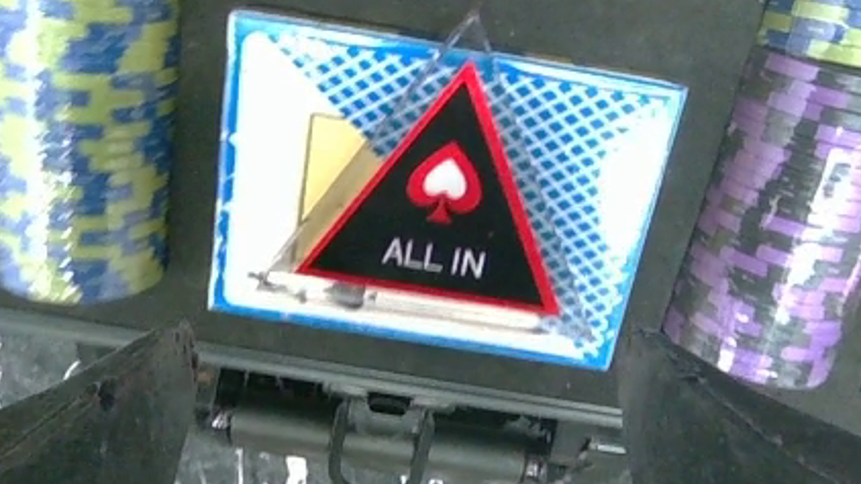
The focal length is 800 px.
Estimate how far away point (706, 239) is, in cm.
17.3
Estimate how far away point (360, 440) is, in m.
0.235
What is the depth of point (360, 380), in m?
0.193
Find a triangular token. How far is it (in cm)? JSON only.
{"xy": [439, 225], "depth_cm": 16.0}
